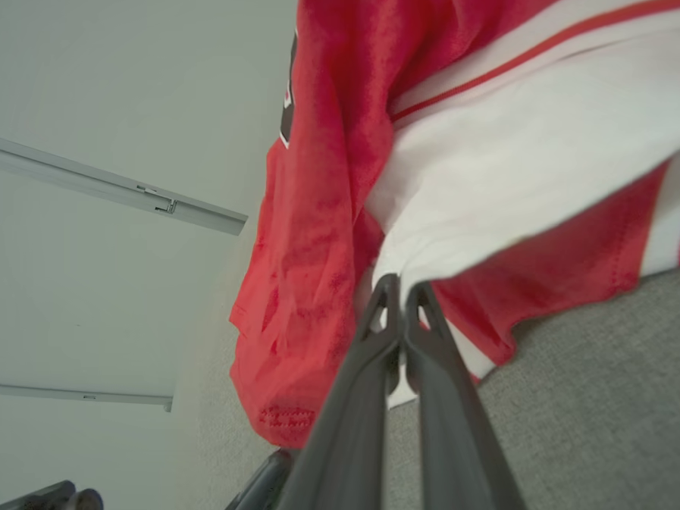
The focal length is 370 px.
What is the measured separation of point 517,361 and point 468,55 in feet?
0.349

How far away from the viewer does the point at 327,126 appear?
0.133m

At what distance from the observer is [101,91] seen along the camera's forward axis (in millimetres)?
636

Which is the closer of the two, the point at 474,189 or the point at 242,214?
the point at 474,189

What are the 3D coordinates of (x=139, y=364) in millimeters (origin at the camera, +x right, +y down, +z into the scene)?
(-623, 344, 1251)

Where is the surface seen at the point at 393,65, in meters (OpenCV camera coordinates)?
(0.019, -0.066, 0.128)

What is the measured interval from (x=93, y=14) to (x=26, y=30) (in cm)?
10.0

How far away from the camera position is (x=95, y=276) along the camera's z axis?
0.941 metres

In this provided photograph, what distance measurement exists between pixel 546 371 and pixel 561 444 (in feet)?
0.064

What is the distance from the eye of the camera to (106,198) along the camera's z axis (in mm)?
787

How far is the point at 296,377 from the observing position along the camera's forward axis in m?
0.150

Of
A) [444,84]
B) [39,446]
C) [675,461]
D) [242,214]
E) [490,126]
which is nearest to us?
[675,461]

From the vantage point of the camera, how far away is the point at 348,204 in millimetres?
140

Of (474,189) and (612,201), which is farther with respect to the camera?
(474,189)

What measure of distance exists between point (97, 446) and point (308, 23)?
161.1 centimetres

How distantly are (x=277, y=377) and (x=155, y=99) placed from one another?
2.118 ft

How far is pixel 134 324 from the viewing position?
1100mm

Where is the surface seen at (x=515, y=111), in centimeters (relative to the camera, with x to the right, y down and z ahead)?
(5.0, -4.1, 10.1)

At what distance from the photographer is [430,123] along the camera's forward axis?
0.121 m

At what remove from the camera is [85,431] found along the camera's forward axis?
1.318 meters

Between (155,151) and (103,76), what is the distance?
140 millimetres

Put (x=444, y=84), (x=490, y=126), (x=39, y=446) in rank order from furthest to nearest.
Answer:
(x=39, y=446) > (x=444, y=84) > (x=490, y=126)
